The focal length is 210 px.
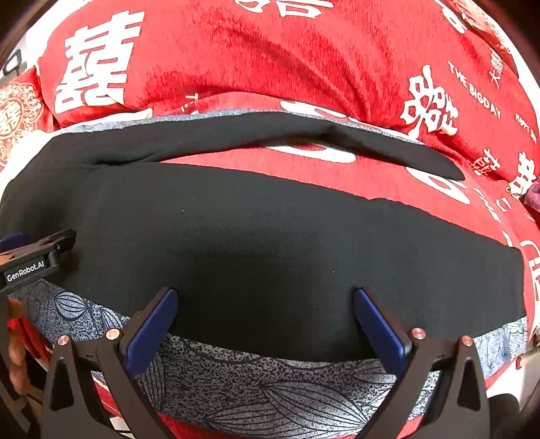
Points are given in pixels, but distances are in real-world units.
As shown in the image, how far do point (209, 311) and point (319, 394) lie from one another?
0.233 feet

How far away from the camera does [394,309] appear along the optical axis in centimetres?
9.9

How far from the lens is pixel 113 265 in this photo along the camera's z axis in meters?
0.110

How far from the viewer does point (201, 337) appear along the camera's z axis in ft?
0.301

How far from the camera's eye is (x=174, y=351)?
86 mm

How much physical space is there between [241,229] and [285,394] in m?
0.098

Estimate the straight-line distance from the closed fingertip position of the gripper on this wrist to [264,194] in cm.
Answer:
6.4

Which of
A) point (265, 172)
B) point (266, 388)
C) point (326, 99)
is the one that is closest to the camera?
point (266, 388)

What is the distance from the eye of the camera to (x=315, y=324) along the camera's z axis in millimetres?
96

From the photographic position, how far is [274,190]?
149 mm

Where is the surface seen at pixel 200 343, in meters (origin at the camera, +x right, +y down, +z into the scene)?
(-0.032, 0.057, 0.090)

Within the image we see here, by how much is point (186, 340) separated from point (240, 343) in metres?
0.028

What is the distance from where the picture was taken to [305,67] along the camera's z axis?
0.301 metres

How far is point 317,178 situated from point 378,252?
0.279 feet

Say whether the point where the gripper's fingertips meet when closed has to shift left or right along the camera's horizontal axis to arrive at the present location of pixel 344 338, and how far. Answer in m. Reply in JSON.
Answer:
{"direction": "right", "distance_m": 0.039}

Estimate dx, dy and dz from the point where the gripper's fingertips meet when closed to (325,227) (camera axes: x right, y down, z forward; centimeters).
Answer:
(3.7, -3.7, 0.1)

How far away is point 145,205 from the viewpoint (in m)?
0.143

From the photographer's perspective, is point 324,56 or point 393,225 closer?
point 393,225

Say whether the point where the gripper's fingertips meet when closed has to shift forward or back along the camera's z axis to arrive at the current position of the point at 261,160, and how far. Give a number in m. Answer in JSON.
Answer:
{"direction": "forward", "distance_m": 0.060}

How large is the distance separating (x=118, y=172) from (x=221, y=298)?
176 millimetres

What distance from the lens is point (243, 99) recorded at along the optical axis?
34.3cm

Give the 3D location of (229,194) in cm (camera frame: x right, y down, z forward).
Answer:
(-2.6, -2.5, 14.8)

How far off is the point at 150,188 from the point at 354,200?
0.535 feet

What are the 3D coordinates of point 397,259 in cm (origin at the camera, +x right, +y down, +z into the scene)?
(8.7, 2.0, 11.7)

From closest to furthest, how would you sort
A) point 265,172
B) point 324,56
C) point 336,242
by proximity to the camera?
point 336,242, point 265,172, point 324,56

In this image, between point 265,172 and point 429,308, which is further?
point 265,172

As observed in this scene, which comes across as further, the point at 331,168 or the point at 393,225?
the point at 331,168
